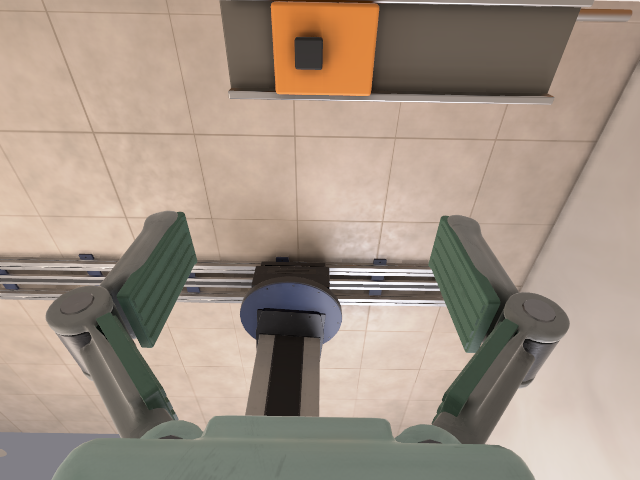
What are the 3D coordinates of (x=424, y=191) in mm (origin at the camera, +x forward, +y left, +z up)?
(1354, -414, 192)

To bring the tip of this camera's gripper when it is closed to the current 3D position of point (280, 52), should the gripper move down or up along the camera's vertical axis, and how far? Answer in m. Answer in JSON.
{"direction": "up", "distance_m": 0.164}

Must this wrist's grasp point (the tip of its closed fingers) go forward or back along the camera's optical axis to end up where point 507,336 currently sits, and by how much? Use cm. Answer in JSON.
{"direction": "back", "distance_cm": 5.2}

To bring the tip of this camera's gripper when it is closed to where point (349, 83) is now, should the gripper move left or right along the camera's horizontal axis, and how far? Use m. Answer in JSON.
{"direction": "right", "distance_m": 0.030}

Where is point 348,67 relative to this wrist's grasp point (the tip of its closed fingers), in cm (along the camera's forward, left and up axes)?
(17.2, -2.9, 15.4)

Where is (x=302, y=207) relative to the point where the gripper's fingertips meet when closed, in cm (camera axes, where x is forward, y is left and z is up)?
(126.6, 6.9, 13.2)

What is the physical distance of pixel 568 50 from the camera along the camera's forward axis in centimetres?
105.6

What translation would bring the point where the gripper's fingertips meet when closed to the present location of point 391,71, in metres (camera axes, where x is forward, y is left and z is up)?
(0.197, -0.073, 0.163)

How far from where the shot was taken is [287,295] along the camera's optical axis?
4.492 ft

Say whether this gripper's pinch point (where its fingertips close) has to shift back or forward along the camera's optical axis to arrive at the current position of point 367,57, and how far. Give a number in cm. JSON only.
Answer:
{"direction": "forward", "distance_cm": 16.7}

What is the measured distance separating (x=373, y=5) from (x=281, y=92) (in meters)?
0.105

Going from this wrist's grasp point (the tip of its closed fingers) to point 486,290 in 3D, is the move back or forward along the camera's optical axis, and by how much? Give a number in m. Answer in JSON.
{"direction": "back", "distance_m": 0.039}

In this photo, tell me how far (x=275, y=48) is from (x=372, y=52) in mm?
85

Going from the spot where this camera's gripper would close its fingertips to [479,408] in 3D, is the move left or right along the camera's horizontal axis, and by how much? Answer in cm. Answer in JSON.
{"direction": "right", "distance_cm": 3.7}

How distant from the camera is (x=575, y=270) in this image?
1.315m

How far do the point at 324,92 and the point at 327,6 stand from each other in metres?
0.067

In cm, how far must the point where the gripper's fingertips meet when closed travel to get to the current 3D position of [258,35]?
26.6

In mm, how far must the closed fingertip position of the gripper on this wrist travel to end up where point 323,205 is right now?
1267

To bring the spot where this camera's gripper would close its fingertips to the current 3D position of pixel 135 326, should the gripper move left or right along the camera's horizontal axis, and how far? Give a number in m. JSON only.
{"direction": "left", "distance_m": 0.052}

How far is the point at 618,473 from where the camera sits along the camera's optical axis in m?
1.114
